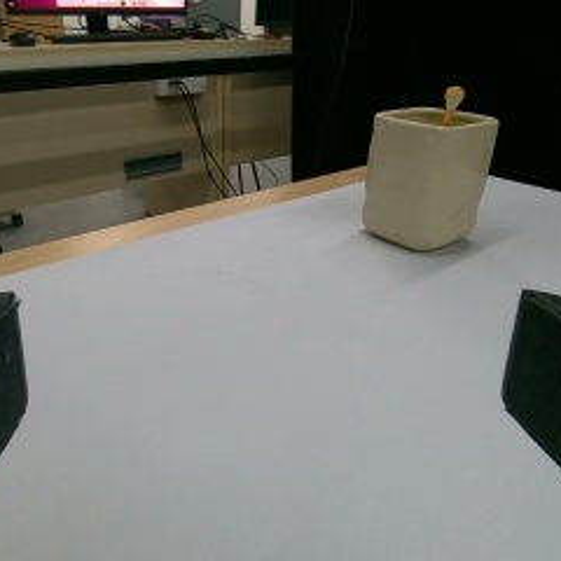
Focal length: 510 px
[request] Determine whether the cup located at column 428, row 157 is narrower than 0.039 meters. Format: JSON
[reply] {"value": false}
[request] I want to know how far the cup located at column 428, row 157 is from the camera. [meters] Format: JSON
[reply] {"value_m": 0.399}
